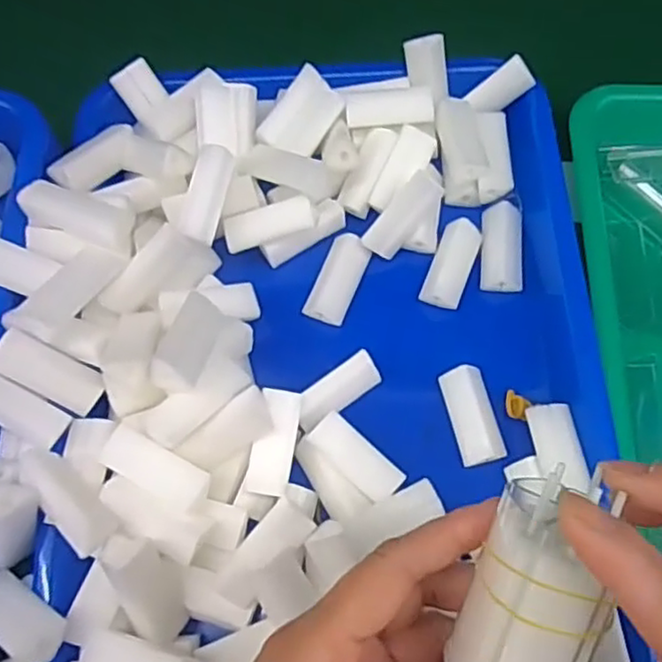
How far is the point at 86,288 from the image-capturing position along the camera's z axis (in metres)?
0.305

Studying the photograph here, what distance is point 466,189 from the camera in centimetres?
34.8

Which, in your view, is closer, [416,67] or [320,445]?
[320,445]

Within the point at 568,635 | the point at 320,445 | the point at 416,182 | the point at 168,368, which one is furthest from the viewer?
the point at 416,182

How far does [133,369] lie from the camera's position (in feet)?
0.905

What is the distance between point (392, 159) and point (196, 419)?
0.548 ft

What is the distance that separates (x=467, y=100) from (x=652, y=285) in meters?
0.137

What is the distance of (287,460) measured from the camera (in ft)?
0.952

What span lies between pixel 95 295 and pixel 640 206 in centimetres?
27.6

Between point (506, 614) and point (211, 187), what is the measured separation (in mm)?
227

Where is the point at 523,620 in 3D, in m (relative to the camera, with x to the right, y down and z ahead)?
(0.052, 0.078, 0.173)

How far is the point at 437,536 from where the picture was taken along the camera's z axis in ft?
0.638

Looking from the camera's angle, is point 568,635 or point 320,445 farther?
point 320,445

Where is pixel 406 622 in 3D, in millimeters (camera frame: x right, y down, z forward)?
(25, 96, 216)

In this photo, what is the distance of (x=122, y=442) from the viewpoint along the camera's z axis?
0.287 metres

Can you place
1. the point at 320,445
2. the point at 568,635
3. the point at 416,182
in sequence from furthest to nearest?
1. the point at 416,182
2. the point at 320,445
3. the point at 568,635

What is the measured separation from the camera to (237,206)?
1.111 ft

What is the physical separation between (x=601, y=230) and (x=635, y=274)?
28mm

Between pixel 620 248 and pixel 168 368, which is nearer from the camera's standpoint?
pixel 168 368

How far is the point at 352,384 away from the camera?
1.047ft

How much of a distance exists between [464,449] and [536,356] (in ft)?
0.207

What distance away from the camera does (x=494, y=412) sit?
31.7 centimetres

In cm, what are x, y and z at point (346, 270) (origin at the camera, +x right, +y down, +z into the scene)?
(0.8, -3.0, 34.1)
